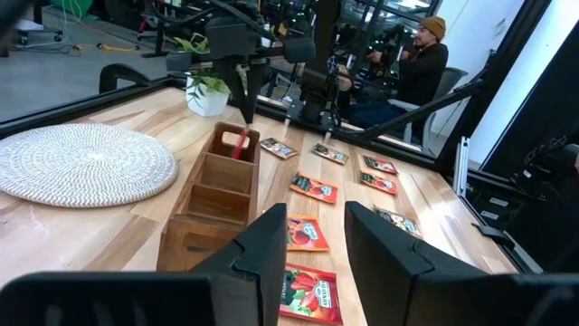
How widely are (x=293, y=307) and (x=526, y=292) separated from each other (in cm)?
26.3

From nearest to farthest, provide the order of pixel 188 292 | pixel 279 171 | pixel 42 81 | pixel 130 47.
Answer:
pixel 188 292 → pixel 279 171 → pixel 42 81 → pixel 130 47

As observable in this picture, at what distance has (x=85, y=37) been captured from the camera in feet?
12.590

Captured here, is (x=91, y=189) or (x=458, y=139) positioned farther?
(x=458, y=139)

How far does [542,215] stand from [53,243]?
0.991 metres

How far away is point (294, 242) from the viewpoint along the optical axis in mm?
350

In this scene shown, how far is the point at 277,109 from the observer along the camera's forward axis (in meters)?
0.783

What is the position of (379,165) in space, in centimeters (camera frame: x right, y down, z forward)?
(20.0, -0.2, 66.5)

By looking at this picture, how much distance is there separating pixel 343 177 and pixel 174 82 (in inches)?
19.41

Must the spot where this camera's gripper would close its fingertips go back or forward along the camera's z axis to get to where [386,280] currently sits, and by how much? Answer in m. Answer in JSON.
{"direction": "back", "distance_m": 0.039}

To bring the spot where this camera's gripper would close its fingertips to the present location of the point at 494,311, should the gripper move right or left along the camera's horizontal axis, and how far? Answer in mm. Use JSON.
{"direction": "right", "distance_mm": 17}

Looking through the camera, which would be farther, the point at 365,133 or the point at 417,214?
the point at 365,133

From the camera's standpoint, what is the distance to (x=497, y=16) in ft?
10.429

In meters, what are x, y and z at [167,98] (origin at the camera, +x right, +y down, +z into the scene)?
(-0.278, -0.153, 0.658)

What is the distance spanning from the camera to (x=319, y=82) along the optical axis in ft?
2.232

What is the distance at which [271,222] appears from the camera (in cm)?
8.6

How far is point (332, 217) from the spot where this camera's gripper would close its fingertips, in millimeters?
328

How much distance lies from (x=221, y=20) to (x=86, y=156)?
0.789 feet

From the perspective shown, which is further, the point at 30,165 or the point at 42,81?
the point at 42,81

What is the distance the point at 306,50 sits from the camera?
1.170 ft

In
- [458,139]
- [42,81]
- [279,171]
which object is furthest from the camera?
[42,81]

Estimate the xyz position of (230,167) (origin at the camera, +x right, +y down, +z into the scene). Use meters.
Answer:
(-0.067, 0.002, 0.325)

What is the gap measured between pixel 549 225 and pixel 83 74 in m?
3.660

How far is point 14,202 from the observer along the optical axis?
0.283 m

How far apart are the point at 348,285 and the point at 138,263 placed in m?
0.213

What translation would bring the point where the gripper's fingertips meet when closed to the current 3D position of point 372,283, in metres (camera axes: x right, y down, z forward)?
(0.012, 0.013, -0.030)

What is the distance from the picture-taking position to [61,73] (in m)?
2.768
